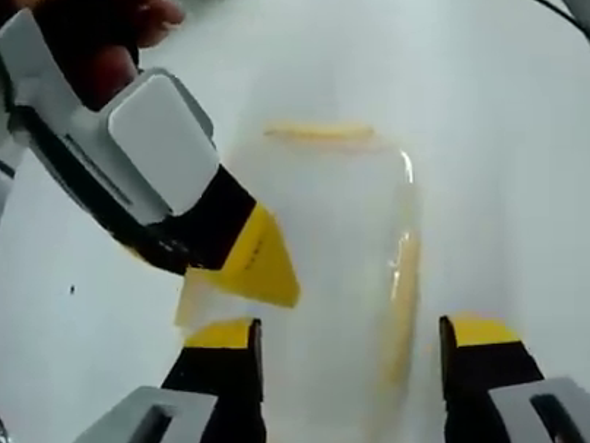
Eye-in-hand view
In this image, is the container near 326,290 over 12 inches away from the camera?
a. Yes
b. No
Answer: b
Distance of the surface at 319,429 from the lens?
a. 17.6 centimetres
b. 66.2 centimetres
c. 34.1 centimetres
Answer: a
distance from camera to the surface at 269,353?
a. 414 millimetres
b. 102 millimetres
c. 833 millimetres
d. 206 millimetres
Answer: d
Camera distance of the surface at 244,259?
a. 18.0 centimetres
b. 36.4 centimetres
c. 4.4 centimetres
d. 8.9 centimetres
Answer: d
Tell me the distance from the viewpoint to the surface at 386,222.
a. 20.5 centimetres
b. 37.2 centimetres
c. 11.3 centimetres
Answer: a
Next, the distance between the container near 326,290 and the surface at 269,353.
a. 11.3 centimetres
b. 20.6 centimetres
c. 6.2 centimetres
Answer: c
